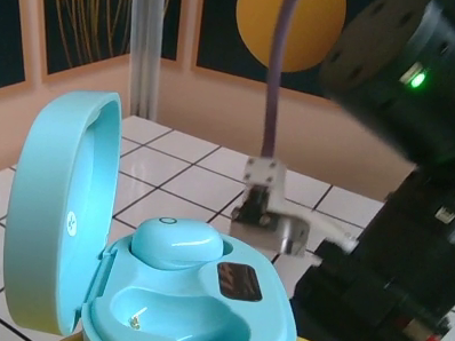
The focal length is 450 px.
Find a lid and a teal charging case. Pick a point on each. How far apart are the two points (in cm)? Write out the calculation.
Lid: at (64, 185), depth ≈ 7.5 cm
Teal charging case: at (183, 309), depth ≈ 8.7 cm
Gap across the image ≈ 3.1 cm
Depth gap = 8.7 − 7.5 = 1.2 cm
Total distance = √(gap across the image² + depth gap²) = √(3.1² + 1.2²) = 3.3 cm
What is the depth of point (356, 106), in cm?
19.3
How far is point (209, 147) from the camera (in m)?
0.786
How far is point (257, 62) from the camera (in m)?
0.763
